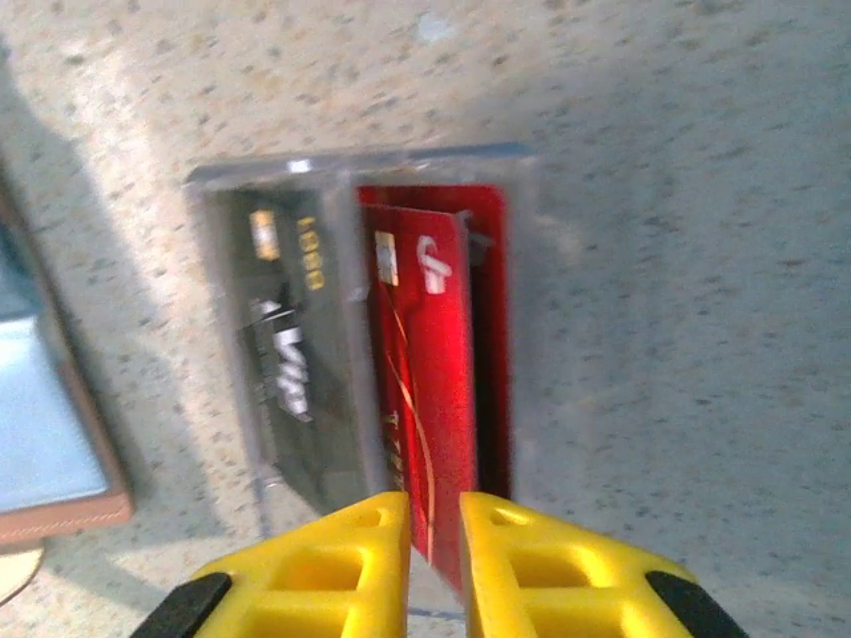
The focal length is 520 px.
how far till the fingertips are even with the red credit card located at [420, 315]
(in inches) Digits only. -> 0.7
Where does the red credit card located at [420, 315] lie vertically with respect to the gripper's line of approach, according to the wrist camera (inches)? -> 1.3 up
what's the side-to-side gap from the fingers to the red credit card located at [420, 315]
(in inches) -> 0.1 left
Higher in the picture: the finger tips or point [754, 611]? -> the finger tips
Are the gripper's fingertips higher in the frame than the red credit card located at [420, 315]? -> no
